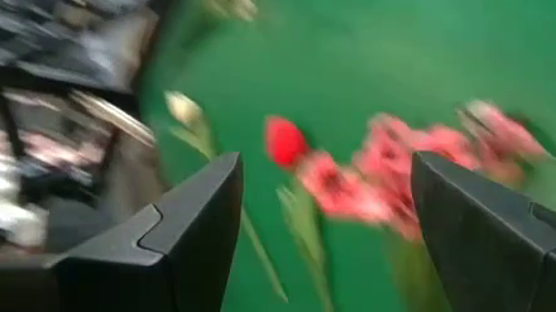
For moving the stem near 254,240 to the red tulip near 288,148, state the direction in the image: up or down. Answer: up
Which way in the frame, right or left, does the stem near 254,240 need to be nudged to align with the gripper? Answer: right
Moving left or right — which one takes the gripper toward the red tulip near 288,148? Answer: left
